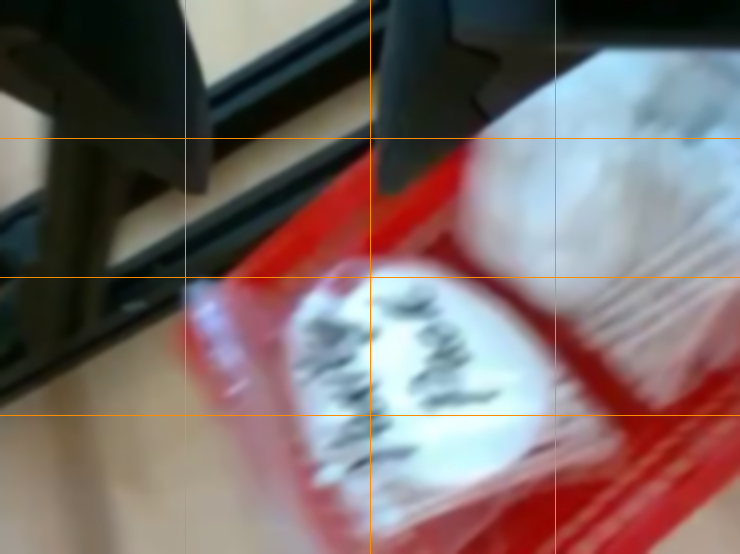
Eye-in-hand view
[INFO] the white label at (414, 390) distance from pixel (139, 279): 12.6 cm
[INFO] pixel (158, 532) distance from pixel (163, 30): 18.1 cm
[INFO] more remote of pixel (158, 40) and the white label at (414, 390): the white label at (414, 390)
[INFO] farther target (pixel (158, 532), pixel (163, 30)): pixel (158, 532)
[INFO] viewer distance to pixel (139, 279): 22.6 cm
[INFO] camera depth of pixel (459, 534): 14.5 cm
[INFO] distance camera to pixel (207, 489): 20.9 cm
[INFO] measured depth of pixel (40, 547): 21.8 cm
